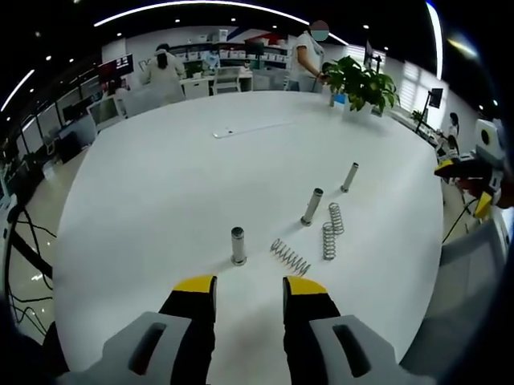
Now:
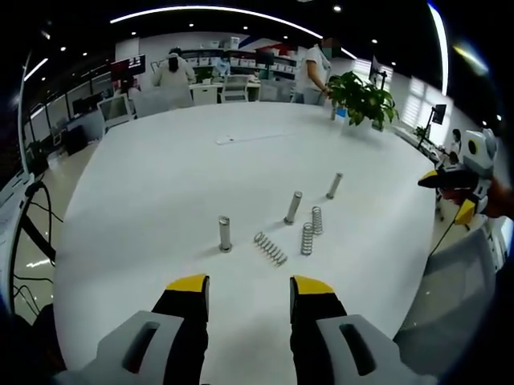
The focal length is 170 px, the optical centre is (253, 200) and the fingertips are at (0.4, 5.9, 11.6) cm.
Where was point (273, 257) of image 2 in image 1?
[294, 266]
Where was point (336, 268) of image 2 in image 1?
[361, 271]
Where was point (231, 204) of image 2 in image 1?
[239, 207]
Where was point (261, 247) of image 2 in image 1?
[279, 256]
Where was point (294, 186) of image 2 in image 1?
[305, 180]
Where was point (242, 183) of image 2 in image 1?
[247, 180]
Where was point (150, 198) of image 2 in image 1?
[147, 205]
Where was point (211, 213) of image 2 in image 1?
[218, 219]
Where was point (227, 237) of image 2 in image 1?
[241, 249]
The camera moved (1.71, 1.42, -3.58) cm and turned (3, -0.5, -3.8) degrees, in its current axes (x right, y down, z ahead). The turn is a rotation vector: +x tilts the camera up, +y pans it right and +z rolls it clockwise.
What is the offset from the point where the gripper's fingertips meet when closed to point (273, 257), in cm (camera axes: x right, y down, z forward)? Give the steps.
In image 1: (294, 266)
Lens distortion: too large to triangulate
Estimated depth ~ 21.4 cm
Right of the camera ~ 2.6 cm
Down from the camera ~ 7.5 cm
Offset = (right, down, depth) - fingertips = (2.6, 7.5, 21.4) - (0.4, 5.9, 11.6) = (2.2, 1.6, 9.8) cm
If I closed now, would that point be between the fingertips? no
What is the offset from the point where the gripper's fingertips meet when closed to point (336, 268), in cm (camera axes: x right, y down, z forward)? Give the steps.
In image 1: (361, 271)
Lens distortion: too large to triangulate
Estimated depth ~ 20.4 cm
Right of the camera ~ 11.7 cm
Down from the camera ~ 9.5 cm
Offset = (right, down, depth) - fingertips = (11.7, 9.5, 20.4) - (0.4, 5.9, 11.6) = (11.3, 3.6, 8.8) cm
If I closed now, would that point be between the fingertips? no
